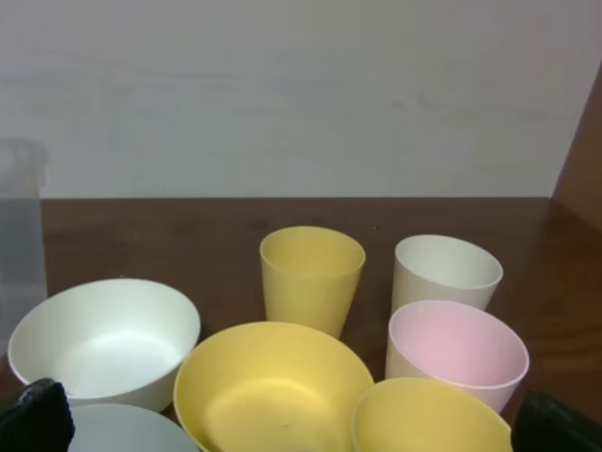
### How far must I push the gripper forward so the fingertips line up with the pink cup? A rough figure will do.
around 18 cm

### need to line the fingers up with the yellow bowl seen at (270, 382), which way, left or right?
left

### Distance from the jaw tips to the white bowl seen at (106, 339) along the approach axis? A rough figure will do.
around 22 cm

### Relative to the hand, does the pink cup fall on the left or right?
right

### Horizontal alignment with the white bowl seen at (106, 339) requires moving which way, left or right?
left

